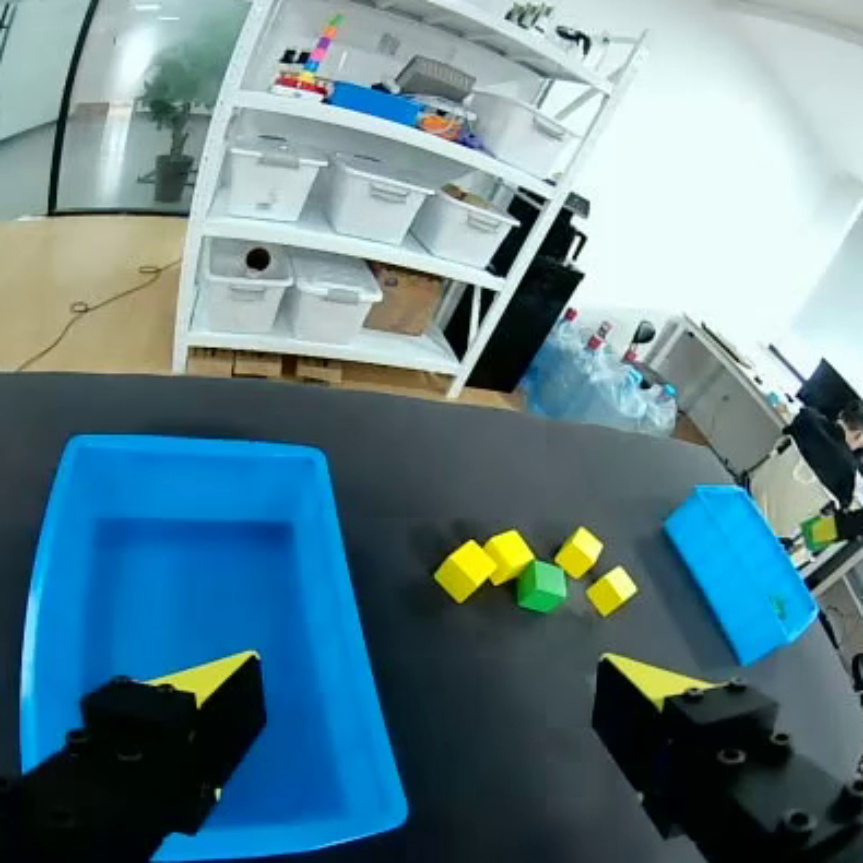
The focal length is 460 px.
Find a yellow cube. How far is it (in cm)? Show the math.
Position in the image: (466, 569)
Edge pixels: (446, 590), (484, 551)
Size in pixels = √((484 - 446)² + (590 - 551)²) = 54 px
Physical size ≈ 4.1 cm
Depth = focal length × physical size / size in pixels = 460 × 4.1 / 54 = 34.9 cm
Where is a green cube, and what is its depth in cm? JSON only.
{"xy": [540, 582], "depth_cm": 35.4}
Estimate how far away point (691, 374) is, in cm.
262.5
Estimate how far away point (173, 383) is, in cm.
36.9
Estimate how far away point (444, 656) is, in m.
0.307
